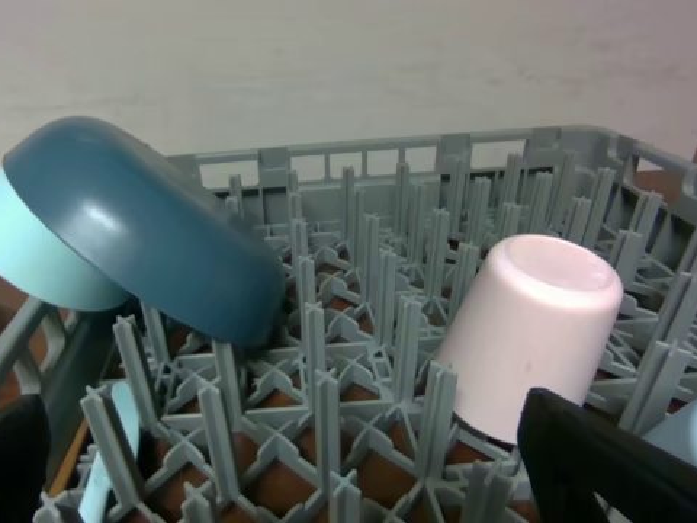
Q: wondering how long the pink cup is
A rough figure will do. Tell me briefly.
A: 10cm, roughly.
